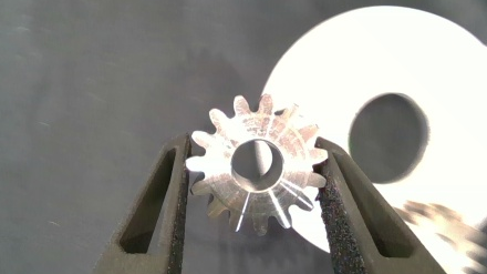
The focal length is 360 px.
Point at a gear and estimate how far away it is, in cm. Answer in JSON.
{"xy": [257, 199], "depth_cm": 10.7}
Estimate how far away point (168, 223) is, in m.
0.084
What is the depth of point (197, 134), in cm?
10.7
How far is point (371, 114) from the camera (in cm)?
19.6
